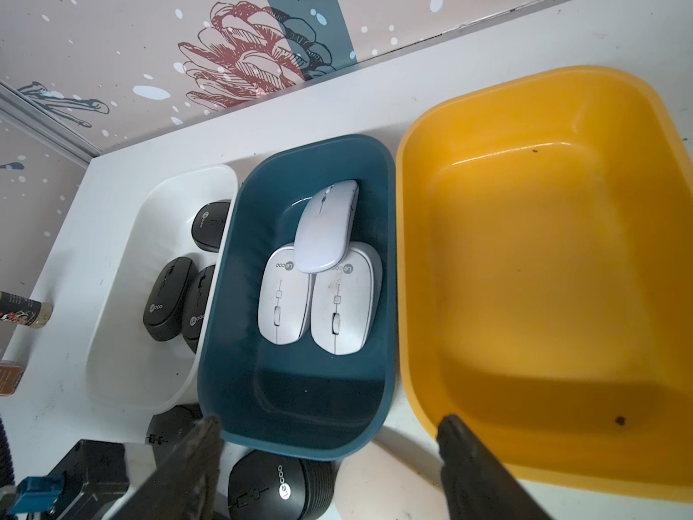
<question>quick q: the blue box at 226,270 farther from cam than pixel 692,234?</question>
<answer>yes</answer>
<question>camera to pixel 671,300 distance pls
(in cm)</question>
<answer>19.8cm</answer>
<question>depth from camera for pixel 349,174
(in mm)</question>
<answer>320mm</answer>
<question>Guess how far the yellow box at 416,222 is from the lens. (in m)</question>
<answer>0.269m</answer>
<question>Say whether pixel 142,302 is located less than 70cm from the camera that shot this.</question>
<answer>yes</answer>
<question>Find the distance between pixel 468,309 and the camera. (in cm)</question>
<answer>25.5cm</answer>
